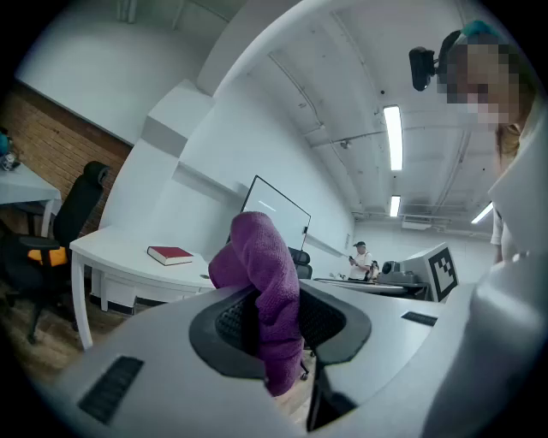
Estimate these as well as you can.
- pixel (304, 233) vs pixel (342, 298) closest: pixel (342, 298)
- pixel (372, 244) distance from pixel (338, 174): 316cm
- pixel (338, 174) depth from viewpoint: 292cm
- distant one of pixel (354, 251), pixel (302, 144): pixel (354, 251)
